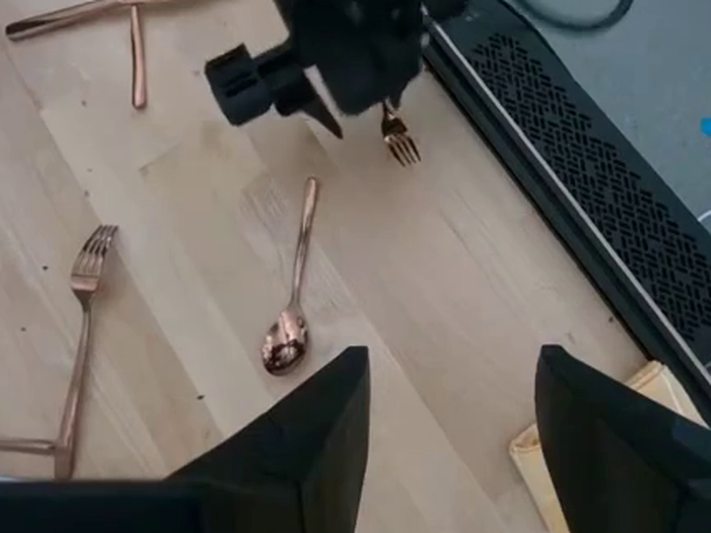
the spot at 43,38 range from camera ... 51 centimeters
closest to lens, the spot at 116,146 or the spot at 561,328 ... the spot at 561,328
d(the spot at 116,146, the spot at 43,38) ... 13 centimeters
